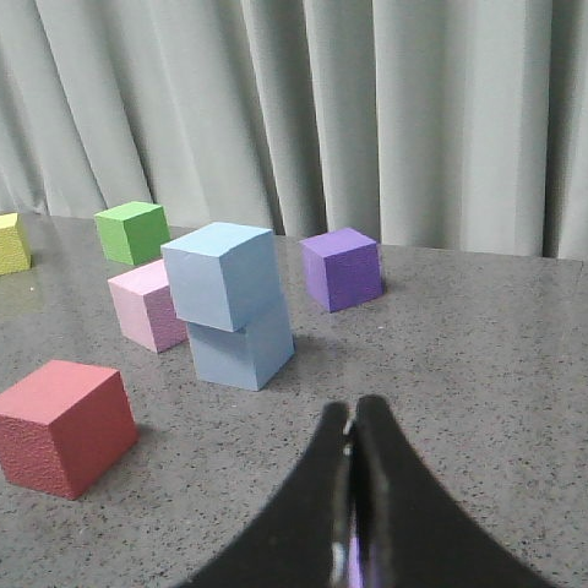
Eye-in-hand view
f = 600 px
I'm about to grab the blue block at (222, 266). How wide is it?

about 0.083m

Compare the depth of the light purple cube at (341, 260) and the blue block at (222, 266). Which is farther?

the light purple cube

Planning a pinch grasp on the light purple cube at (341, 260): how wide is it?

about 0.075m

